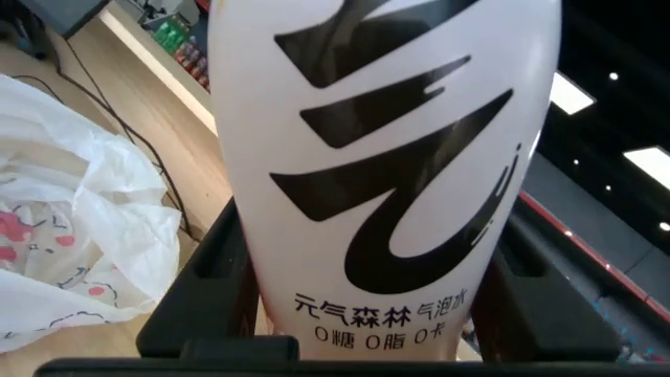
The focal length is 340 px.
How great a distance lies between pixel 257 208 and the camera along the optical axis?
69 millimetres

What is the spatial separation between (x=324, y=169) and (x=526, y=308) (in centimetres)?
5.3

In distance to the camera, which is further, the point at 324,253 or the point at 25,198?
the point at 25,198

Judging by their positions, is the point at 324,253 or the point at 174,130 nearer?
the point at 324,253

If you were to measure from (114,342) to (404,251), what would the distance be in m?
0.354

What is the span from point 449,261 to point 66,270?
14.99 inches

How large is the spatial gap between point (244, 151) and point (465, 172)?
3.9cm

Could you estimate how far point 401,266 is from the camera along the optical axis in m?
0.067

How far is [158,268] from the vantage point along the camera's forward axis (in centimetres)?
31.9

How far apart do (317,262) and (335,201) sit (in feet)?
0.050

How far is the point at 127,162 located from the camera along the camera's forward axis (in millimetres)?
336

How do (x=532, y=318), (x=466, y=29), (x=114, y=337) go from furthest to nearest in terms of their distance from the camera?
1. (x=114, y=337)
2. (x=532, y=318)
3. (x=466, y=29)

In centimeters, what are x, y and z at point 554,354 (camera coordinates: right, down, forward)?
(4.2, 3.1, 6.5)

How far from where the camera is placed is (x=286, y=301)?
79 mm

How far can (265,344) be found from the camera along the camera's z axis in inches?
2.48

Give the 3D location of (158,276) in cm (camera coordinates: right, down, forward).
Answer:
(-16.1, 8.1, 31.6)

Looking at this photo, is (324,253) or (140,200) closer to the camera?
(324,253)

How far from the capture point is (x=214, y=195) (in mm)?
620

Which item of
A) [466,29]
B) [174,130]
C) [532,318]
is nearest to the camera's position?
[466,29]

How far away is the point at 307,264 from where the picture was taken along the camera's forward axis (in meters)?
0.070

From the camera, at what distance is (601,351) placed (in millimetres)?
64

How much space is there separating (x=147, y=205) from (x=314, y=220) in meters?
0.332

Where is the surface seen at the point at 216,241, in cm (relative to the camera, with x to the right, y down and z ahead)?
(-3.1, 1.4, 9.2)
